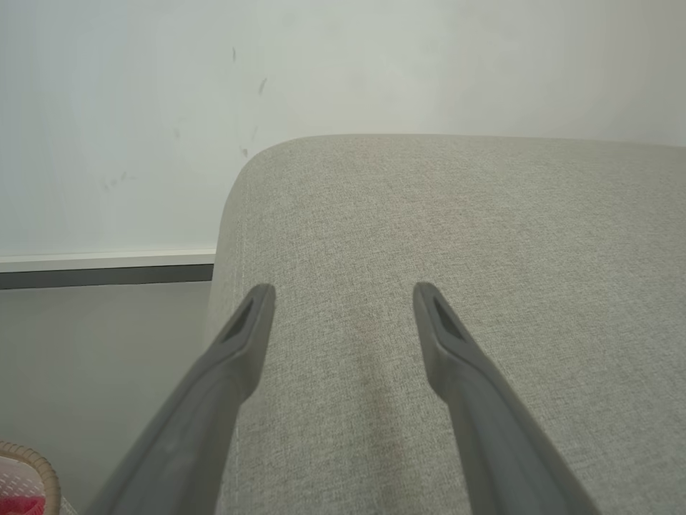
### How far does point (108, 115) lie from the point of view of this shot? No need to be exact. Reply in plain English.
From the viewpoint of this photo, point (108, 115) is 48 centimetres away.

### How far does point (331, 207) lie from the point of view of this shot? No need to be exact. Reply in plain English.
From the viewpoint of this photo, point (331, 207) is 26 centimetres away.

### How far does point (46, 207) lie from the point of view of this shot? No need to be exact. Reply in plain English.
From the viewpoint of this photo, point (46, 207) is 54 centimetres away.

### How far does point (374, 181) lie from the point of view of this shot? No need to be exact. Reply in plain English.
From the viewpoint of this photo, point (374, 181) is 29 centimetres away.

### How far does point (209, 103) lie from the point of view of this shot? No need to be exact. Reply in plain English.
From the viewpoint of this photo, point (209, 103) is 49 centimetres away.

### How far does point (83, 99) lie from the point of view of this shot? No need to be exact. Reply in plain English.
From the viewpoint of this photo, point (83, 99) is 47 centimetres away.

